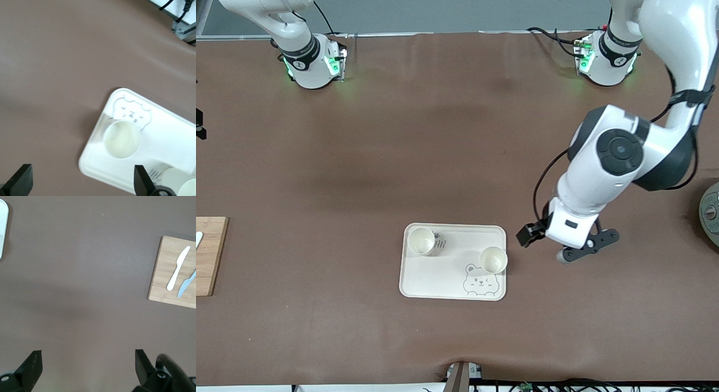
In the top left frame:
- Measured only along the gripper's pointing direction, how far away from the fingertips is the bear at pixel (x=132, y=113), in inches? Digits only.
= 9.8
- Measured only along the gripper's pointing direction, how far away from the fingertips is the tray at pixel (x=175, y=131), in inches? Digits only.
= 10.6
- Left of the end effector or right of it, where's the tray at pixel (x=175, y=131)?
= right
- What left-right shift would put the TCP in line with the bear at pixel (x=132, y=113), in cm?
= 10.0 to the right
